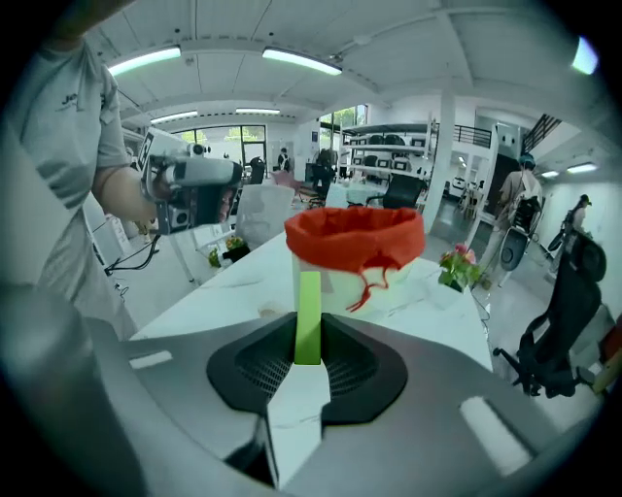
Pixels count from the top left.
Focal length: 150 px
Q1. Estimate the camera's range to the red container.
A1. 123 mm

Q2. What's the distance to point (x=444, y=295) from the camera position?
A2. 313 mm

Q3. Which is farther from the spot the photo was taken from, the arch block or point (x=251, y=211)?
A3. I don't see any arch block in this image.

